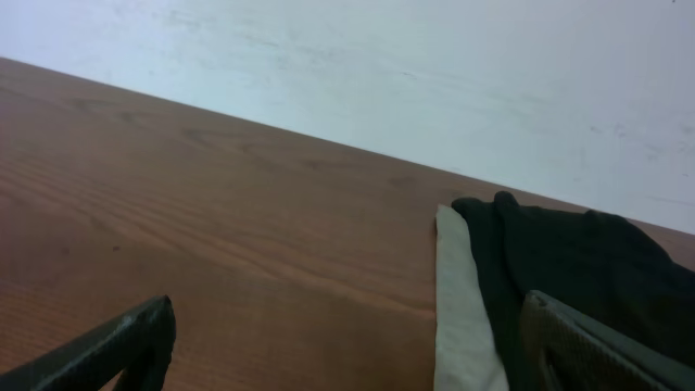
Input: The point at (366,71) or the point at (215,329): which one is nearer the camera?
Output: The point at (215,329).
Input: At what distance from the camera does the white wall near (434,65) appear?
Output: About 536 millimeters.
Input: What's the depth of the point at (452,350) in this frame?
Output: About 294 millimeters.
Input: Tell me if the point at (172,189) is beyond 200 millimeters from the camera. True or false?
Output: True.
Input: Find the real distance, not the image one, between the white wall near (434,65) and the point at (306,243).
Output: About 344 millimeters.
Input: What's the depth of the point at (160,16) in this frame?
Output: About 580 millimeters.
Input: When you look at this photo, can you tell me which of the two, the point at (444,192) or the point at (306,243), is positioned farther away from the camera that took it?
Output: The point at (444,192).
